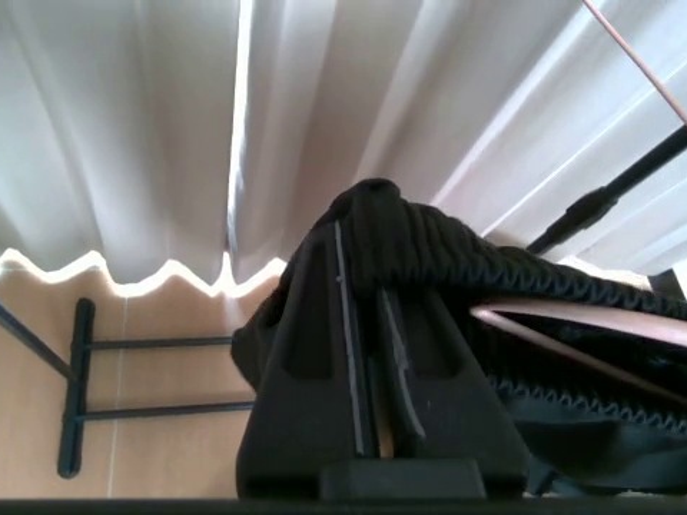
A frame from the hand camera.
Pick the nearer of the spot at (171, 82) and the spot at (195, 374).
Options: the spot at (195, 374) | the spot at (171, 82)
the spot at (171, 82)
Pick the nearer of the spot at (146, 70) and the spot at (295, 123).
Options: the spot at (146, 70) | the spot at (295, 123)
the spot at (146, 70)
Pick the nearer of the spot at (296, 190) and the spot at (108, 67).
Options: the spot at (108, 67) | the spot at (296, 190)
the spot at (108, 67)
What's the camera's distance to the spot at (10, 359)?
Options: 24.2 in | 41.1 in
41.1 in
I'm wondering how far the spot at (10, 359) is from the spot at (296, 190).
Options: 82.5 in | 31.2 in | 50.7 in | 134.1 in
31.2 in
